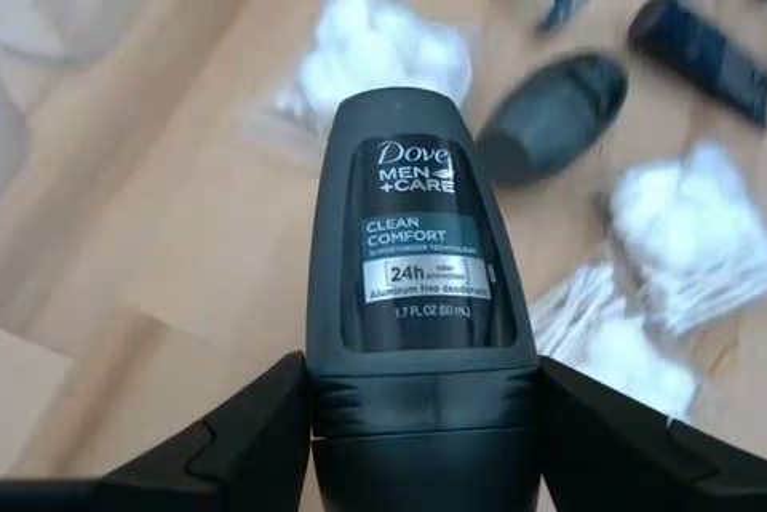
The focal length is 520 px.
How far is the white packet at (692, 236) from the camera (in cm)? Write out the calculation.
Actual size ≈ 8.1 cm
Edges: (657, 162), (729, 312)
Apparent size = √((729 - 657)² + (312 - 162)²) = 166 px
Distance = focal length · actual size / apparent size = 520 · 8.1 / 166 = 25.4 cm
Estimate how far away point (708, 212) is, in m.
0.249
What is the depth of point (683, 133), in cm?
29.4
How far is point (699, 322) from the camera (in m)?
0.242
